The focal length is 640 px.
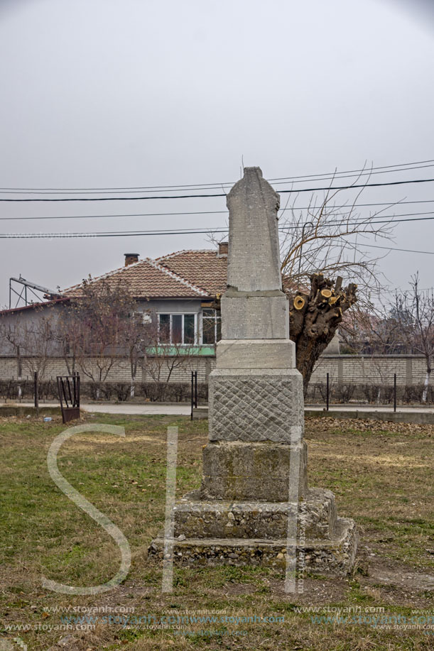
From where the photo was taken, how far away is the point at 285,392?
5.30m

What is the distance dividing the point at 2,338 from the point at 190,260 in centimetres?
1035

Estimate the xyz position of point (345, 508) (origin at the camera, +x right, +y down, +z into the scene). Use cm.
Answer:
(142, 202, 711)

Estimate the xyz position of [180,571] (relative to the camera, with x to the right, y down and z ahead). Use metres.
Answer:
(-0.28, 1.83, 4.80)

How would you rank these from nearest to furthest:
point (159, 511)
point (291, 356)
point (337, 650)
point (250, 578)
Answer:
point (337, 650), point (250, 578), point (291, 356), point (159, 511)

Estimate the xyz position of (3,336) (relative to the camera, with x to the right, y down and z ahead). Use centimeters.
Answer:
(-1029, 55, 3100)

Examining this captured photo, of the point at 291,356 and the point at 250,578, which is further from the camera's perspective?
the point at 291,356

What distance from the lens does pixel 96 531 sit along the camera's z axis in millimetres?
6137

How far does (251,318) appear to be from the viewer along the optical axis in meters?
5.57

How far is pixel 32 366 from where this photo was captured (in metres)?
26.2

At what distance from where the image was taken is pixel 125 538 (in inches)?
227

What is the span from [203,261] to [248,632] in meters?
30.7

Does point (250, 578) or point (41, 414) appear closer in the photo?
point (250, 578)

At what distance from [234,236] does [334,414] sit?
41.8 ft

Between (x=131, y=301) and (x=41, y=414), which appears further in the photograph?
(x=131, y=301)

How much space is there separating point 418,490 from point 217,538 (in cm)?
402

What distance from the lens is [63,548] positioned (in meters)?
5.51

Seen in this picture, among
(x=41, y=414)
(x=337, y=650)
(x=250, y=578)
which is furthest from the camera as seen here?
(x=41, y=414)

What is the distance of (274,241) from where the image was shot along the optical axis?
564 cm

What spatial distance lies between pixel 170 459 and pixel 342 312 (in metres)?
10.2

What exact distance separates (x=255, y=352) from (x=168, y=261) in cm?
2931

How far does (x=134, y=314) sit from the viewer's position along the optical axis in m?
28.6

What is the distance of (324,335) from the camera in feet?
49.0
